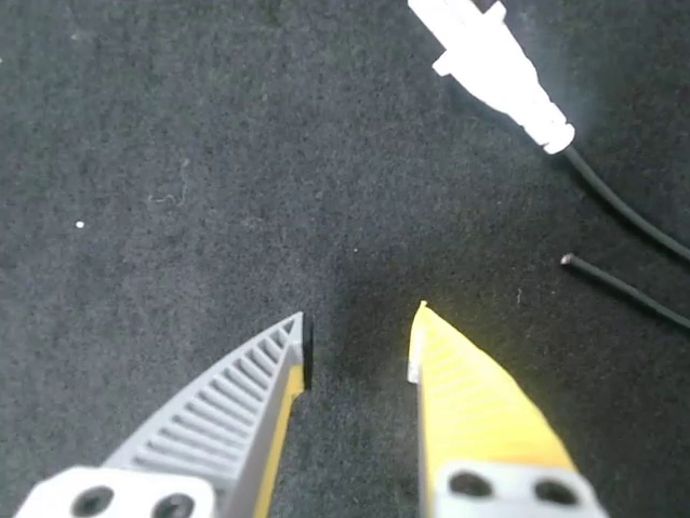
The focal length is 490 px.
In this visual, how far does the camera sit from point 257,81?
0.435ft

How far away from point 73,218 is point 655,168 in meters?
0.160

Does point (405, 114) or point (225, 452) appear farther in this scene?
point (405, 114)

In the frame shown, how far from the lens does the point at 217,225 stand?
0.137m

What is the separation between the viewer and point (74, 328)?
0.469 ft

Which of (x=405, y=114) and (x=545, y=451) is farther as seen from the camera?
(x=405, y=114)

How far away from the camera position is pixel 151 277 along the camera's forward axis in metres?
0.140

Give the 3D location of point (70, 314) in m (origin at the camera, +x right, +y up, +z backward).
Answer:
(-0.080, -0.016, -0.143)

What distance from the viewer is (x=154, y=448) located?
0.084 meters

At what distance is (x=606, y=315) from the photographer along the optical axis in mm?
136

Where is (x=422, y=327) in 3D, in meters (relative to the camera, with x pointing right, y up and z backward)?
(0.019, -0.016, -0.119)

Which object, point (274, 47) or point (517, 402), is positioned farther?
point (274, 47)

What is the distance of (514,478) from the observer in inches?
2.91

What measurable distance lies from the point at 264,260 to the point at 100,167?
0.053 meters

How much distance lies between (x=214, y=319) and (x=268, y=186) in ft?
0.135

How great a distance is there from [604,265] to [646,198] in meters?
0.020

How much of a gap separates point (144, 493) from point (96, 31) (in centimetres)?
12.1

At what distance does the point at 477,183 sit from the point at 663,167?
4.8 centimetres

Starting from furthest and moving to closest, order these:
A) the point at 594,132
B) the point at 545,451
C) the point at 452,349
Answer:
the point at 594,132 → the point at 452,349 → the point at 545,451

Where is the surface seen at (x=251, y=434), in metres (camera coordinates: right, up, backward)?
(-0.016, -0.031, -0.086)

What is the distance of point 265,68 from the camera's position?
0.434ft

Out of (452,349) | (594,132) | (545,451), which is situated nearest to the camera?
(545,451)

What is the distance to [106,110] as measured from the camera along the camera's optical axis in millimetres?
135
